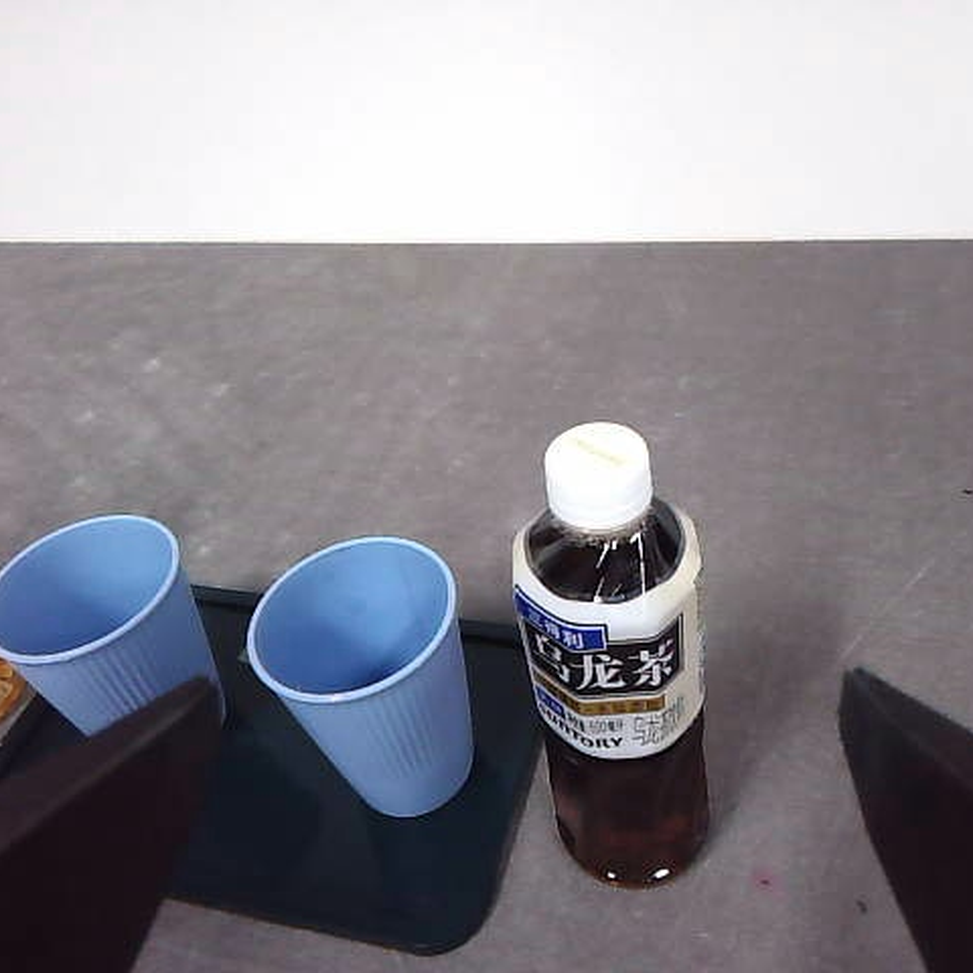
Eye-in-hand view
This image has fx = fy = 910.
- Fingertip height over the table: 28cm
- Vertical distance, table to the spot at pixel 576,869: 0cm
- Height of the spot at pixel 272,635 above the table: 10cm
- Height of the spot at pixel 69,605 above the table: 8cm
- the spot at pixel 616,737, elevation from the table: 11cm
